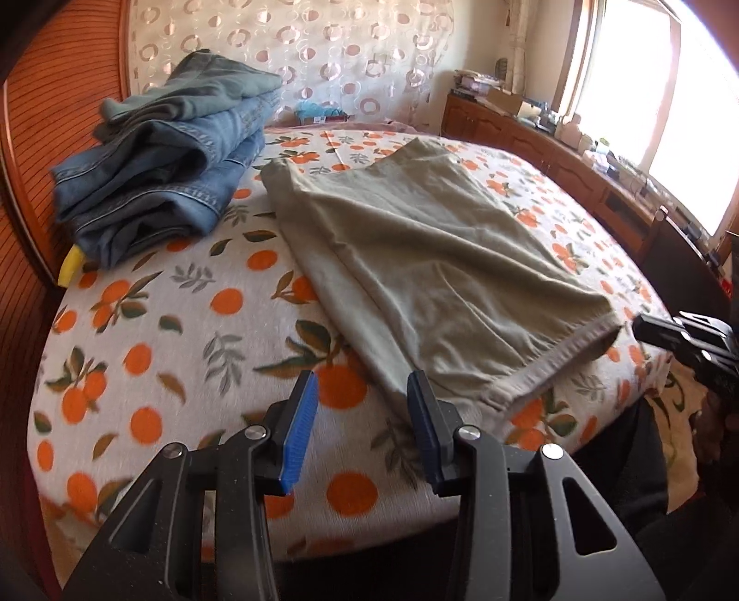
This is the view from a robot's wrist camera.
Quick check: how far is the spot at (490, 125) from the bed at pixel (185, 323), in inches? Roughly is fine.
82 inches
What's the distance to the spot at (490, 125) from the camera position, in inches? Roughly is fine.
59 inches
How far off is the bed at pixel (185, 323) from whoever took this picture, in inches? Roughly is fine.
6 inches
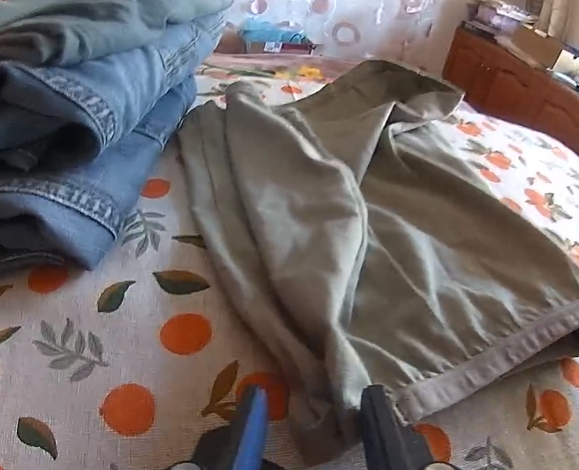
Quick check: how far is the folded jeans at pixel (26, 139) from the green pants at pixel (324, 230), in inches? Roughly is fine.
5 inches
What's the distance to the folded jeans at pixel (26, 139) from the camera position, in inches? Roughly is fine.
5 inches
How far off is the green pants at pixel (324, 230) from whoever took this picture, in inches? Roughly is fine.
7 inches
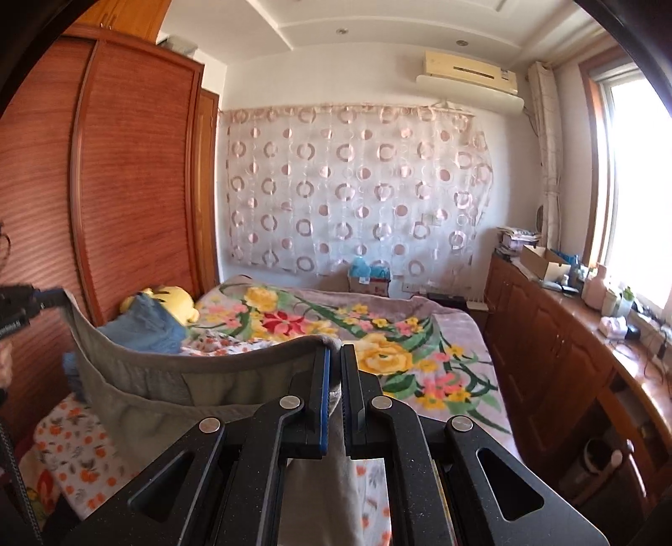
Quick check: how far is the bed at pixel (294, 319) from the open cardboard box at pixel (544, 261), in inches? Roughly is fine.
61 inches
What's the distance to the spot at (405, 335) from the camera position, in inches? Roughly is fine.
48 inches
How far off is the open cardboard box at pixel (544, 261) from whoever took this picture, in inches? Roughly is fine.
49 inches
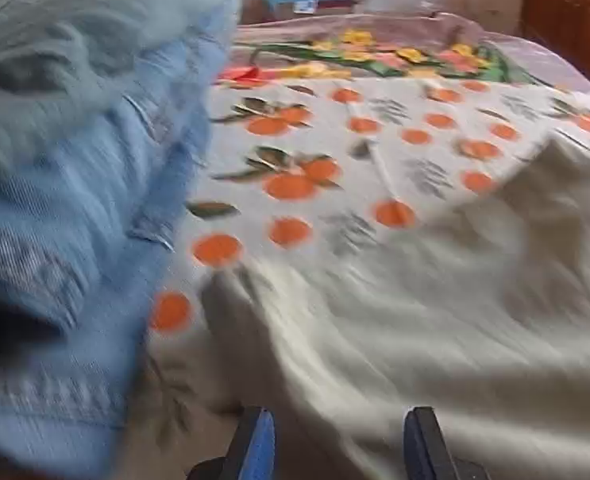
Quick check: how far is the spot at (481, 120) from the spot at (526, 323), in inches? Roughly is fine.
8 inches
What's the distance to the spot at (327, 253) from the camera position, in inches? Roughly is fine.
9 inches
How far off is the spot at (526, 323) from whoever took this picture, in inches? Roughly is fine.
7 inches
